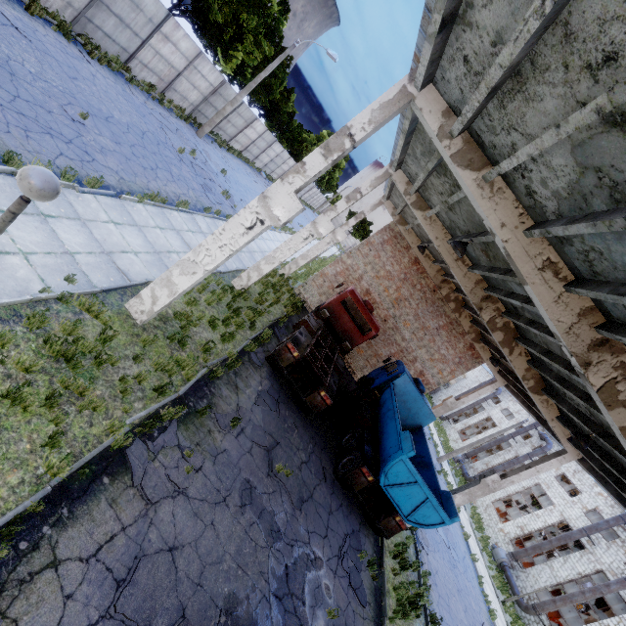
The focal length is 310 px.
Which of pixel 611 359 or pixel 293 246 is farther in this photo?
pixel 293 246

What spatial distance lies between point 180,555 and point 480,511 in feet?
124

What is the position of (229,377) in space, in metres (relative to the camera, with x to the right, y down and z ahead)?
(-2.55, 1.95, 9.54)

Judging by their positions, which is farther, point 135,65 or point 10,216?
point 135,65

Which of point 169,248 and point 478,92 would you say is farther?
point 169,248

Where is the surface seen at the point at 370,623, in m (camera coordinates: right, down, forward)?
(1.60, 8.67, 8.74)

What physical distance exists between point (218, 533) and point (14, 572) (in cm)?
335

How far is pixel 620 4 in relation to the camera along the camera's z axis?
2.46m

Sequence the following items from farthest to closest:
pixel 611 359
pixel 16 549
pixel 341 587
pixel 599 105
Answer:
pixel 341 587
pixel 611 359
pixel 16 549
pixel 599 105

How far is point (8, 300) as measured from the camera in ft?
17.3

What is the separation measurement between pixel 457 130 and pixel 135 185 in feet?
34.7

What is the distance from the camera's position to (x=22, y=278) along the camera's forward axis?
5836 millimetres

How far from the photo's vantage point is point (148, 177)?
40.2 feet

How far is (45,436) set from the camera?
15.7ft

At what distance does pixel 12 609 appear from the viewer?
3.59 metres

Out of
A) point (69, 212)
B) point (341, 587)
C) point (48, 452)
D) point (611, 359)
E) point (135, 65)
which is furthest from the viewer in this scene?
point (135, 65)

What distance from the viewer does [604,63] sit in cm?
285

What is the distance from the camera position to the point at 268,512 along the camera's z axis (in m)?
7.82

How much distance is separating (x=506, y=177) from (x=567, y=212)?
1.31 meters

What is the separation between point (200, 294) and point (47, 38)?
37.0 ft

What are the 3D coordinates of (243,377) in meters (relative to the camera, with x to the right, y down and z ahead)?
(-2.27, 2.08, 10.16)

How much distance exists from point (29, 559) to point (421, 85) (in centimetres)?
900

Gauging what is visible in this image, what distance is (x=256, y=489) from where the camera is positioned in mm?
7906
